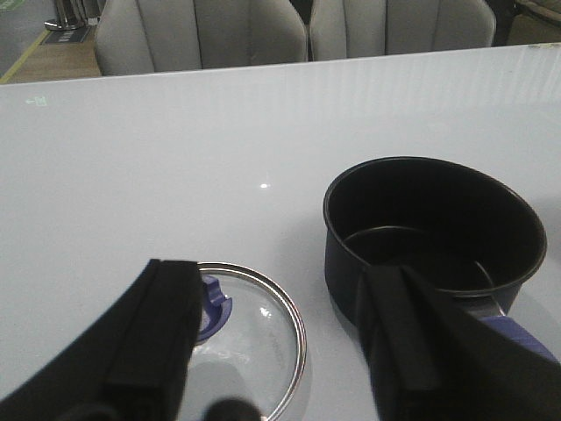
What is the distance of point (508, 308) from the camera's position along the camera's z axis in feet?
1.061

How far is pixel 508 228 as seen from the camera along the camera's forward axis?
1.198ft

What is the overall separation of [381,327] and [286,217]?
0.392 meters

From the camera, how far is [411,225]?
45.0cm

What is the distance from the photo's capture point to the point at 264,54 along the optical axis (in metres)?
1.063

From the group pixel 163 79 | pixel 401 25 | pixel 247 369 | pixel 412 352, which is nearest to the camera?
pixel 412 352

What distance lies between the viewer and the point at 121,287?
40.4cm

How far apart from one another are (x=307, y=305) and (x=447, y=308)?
312 millimetres

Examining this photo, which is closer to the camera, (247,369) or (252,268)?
(247,369)

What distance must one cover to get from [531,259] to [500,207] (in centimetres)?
6.5

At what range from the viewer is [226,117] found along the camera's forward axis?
682 millimetres

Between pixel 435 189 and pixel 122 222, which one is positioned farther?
pixel 122 222

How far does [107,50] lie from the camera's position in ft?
3.038

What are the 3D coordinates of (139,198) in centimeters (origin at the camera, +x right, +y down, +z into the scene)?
(-16.8, 0.9, 51.2)

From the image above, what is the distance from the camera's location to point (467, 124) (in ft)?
2.156

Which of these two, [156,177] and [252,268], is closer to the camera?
[252,268]

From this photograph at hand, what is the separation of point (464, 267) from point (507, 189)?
0.085m

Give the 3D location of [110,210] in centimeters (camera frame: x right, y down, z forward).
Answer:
(-19.5, 2.3, 49.3)

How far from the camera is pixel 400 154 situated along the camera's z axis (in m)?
0.591

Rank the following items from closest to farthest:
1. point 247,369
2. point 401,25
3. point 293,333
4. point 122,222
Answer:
point 247,369, point 293,333, point 122,222, point 401,25

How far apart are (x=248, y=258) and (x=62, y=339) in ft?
0.573

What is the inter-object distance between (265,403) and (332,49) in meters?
0.928

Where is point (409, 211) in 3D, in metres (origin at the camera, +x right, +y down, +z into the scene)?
(0.132, 0.021, 0.442)
